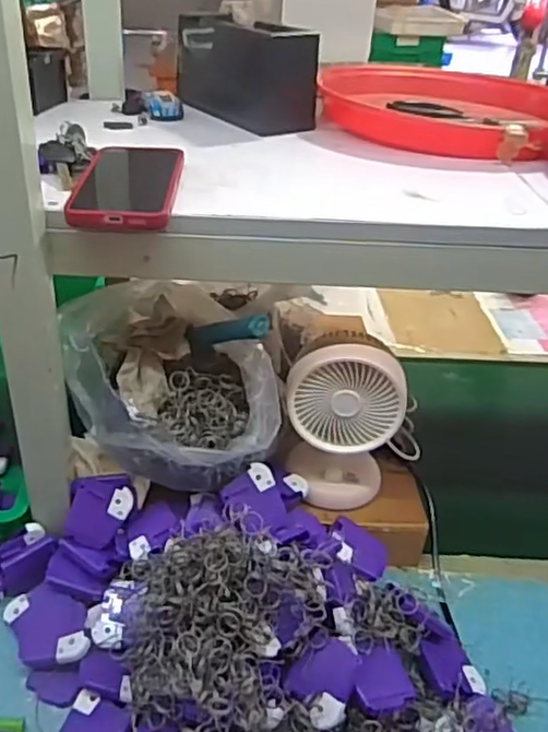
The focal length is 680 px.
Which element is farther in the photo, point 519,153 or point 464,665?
point 519,153

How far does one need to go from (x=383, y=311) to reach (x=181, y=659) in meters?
0.802

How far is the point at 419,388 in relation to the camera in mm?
1487

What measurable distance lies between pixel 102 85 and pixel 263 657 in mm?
680

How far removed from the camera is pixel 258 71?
2.418ft

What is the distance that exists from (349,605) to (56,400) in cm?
31.2

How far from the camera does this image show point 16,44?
44.4cm

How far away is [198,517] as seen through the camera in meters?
0.628

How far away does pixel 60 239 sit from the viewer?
0.539 metres

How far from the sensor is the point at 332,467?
717mm

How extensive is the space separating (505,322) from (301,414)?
64.4 cm

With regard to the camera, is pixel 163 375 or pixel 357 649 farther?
pixel 163 375

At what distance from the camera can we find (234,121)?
0.802 meters

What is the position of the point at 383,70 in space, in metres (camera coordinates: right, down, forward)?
(0.131, -0.361, 0.854)

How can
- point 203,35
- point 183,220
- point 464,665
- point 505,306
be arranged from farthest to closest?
point 505,306
point 203,35
point 464,665
point 183,220

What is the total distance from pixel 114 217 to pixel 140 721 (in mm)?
394

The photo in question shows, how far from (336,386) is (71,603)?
0.319 meters

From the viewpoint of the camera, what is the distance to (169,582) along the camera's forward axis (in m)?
0.545

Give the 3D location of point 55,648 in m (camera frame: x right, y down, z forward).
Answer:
(-0.191, 0.246, 0.578)

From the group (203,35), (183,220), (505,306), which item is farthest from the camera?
(505,306)

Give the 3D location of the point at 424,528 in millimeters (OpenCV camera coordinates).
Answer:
(148, 162, 698)

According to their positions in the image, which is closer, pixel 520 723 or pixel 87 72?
pixel 520 723

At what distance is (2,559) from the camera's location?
63.2 cm
